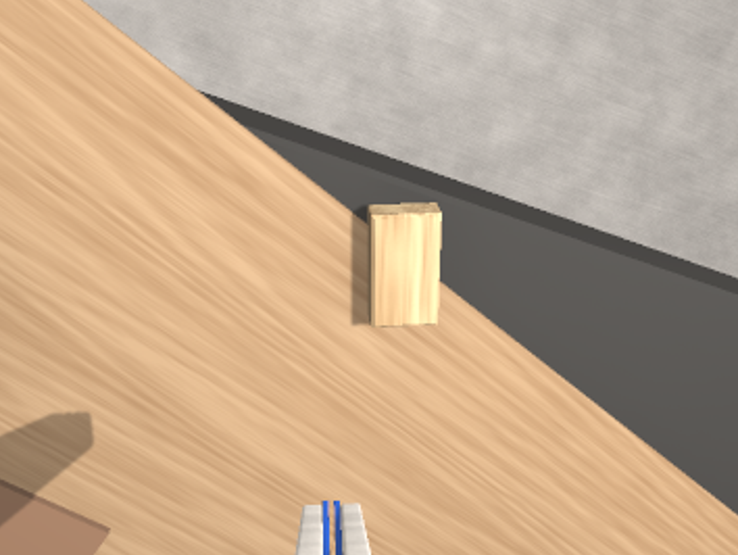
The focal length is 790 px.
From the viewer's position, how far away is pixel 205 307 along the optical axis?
26.6 centimetres

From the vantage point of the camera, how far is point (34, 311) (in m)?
0.260

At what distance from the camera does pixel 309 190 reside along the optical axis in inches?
9.93

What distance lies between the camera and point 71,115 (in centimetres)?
23.3

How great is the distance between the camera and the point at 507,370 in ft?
0.953

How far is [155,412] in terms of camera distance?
28.2cm

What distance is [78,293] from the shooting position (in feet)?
0.850

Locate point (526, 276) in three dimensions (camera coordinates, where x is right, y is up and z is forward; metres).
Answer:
(0.054, 0.001, 0.277)

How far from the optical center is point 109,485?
0.962ft
